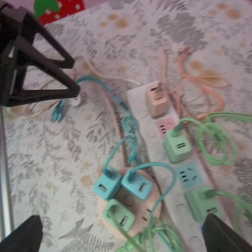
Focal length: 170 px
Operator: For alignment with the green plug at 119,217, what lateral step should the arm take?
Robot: left 0.002 m
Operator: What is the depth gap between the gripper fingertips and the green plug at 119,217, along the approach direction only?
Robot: about 0.088 m
